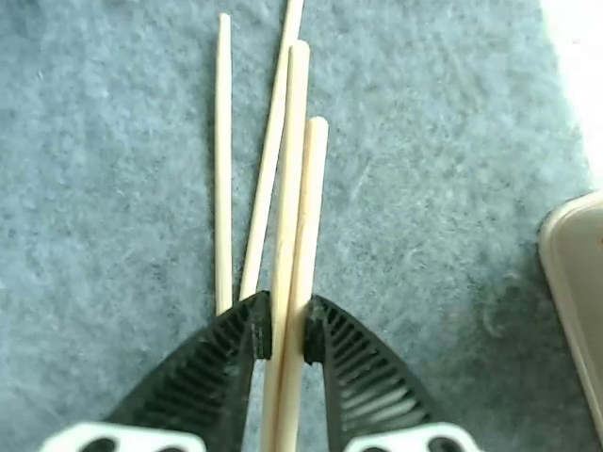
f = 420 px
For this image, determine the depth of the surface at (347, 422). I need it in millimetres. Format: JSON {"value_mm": 80}
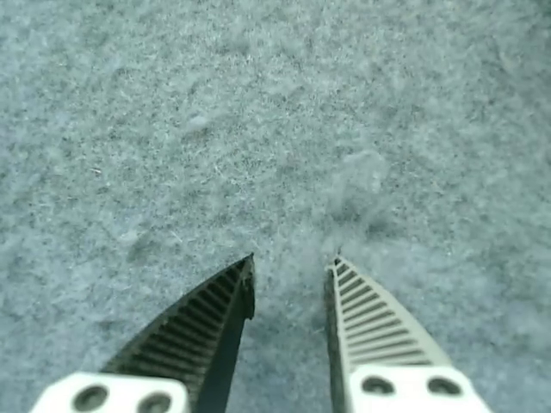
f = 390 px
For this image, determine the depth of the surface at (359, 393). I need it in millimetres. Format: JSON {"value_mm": 72}
